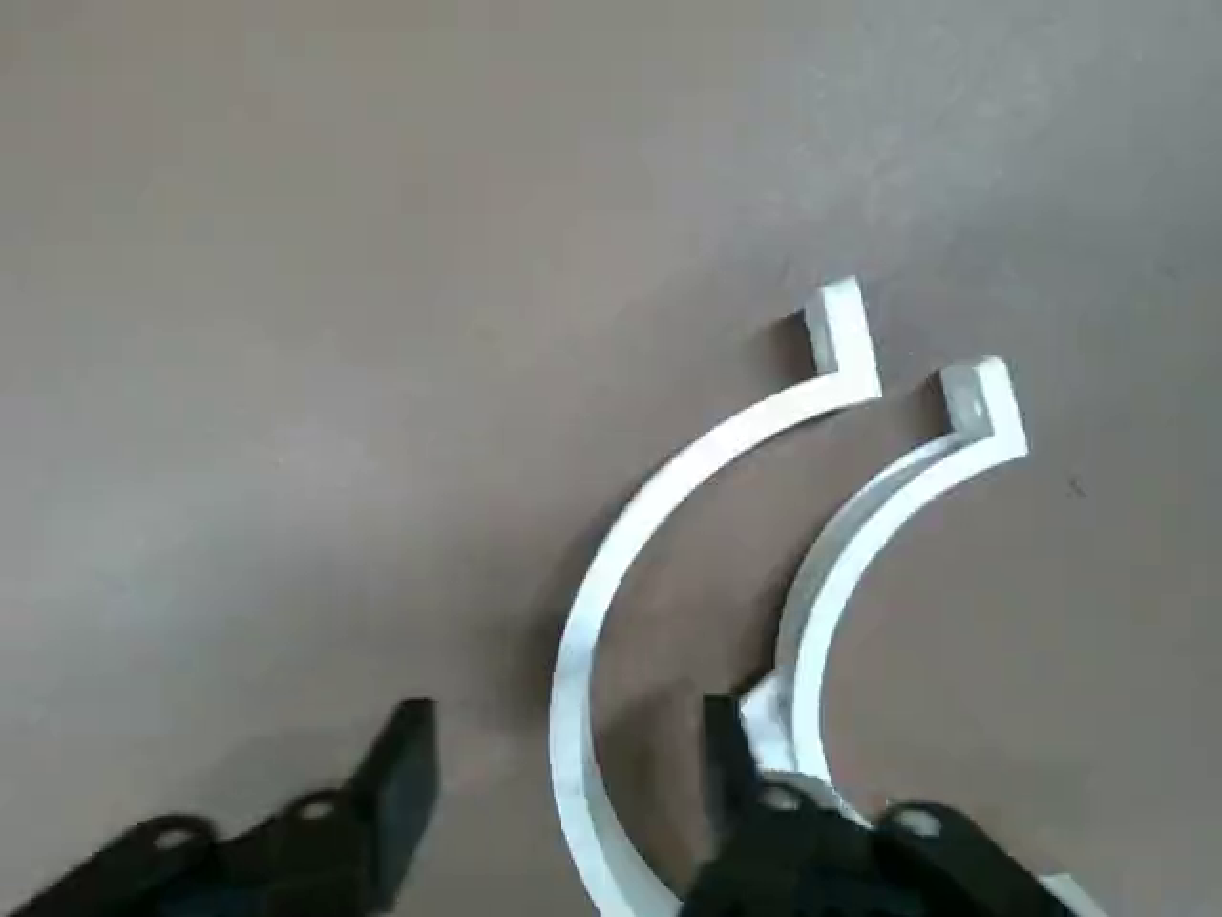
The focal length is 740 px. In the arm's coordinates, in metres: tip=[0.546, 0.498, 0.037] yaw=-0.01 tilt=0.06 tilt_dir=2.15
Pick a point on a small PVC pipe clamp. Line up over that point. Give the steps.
Small PVC pipe clamp: at (860, 547)
Where the gripper would land: (577, 698)
Offset right in the picture ≈ 0.063 m
Offset up in the picture ≈ 0.036 m
Picture right, in the arm's axes = (cos(yaw), sin(yaw)) = (cos(-0.01), sin(-0.01)) = (1.000, -0.010)
Picture up, in the arm's axes = (-sin(yaw), cos(yaw)) = (0.010, 1.000)
Move = offset right × picture right + offset up × picture up = 0.063 × (1.000, -0.010) + 0.036 × (0.010, 1.000) = (0.063, 0.035) m
Goal = tip + move = (0.546, 0.498) + (0.063, 0.035) = (0.609, 0.533) m
Length of the move = √(0.063² + 0.035²) = 0.072 m
Lined up before the move (within 0.02 m)? 0.072 ≥ 0.02, so no
